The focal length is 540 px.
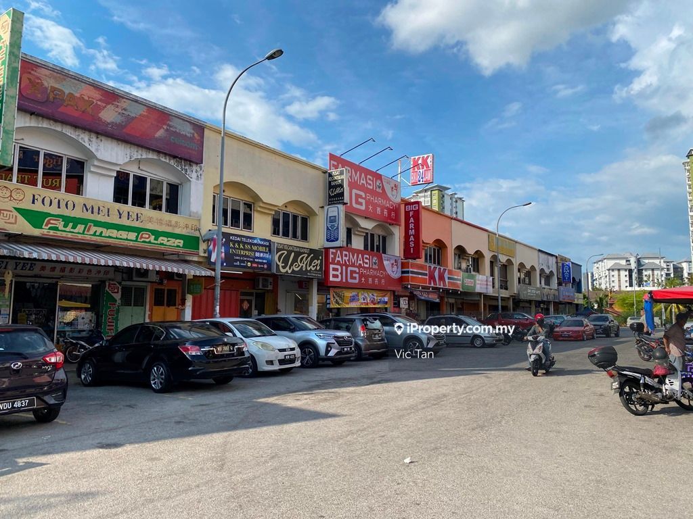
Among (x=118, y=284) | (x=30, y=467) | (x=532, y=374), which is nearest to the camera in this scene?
(x=30, y=467)

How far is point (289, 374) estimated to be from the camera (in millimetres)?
14586

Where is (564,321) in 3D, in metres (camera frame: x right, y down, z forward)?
(12.99, 3.69, 31.86)

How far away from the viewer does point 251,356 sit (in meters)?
13.7

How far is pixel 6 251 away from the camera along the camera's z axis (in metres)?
13.4

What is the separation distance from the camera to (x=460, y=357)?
1962 cm

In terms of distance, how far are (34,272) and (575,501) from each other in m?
16.2

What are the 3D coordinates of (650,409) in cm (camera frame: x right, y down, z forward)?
(530, 261, 933)

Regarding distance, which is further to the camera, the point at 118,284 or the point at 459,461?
the point at 118,284

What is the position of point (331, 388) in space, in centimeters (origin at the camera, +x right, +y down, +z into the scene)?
(-33, 283, 1170)

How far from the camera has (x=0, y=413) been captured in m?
7.26

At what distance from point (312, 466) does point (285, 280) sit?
19.3m

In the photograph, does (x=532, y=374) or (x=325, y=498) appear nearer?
(x=325, y=498)

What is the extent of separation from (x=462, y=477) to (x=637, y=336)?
18507 mm

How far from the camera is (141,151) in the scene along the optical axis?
18.0 metres

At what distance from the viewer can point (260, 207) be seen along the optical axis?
2241cm

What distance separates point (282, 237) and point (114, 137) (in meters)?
8.78

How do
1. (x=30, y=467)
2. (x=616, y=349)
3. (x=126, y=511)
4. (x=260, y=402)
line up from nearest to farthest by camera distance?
(x=126, y=511)
(x=30, y=467)
(x=260, y=402)
(x=616, y=349)

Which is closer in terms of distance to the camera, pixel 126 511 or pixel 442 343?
pixel 126 511

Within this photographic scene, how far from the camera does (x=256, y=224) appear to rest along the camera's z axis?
73.4 ft

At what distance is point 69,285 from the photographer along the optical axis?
17141mm

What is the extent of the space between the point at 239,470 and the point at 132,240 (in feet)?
41.6

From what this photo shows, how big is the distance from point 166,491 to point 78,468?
4.85 feet
